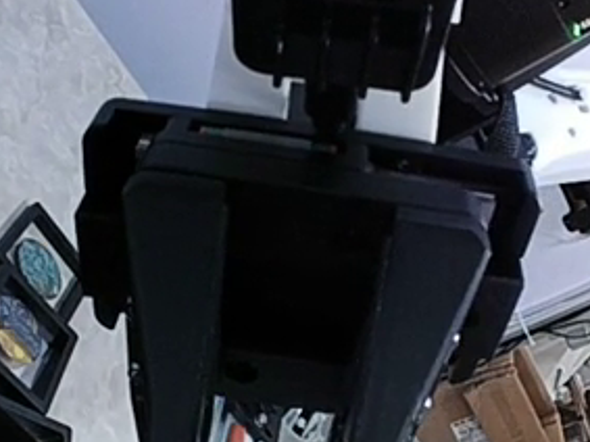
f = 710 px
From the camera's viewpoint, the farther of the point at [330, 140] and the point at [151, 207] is the point at [330, 140].
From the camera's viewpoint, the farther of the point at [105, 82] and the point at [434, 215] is the point at [105, 82].
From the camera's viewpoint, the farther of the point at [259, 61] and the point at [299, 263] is the point at [299, 263].
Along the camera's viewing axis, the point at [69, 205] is 53 cm out.
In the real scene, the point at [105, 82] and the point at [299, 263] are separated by 56 cm, point to point.
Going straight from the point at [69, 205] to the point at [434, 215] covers 44 cm.
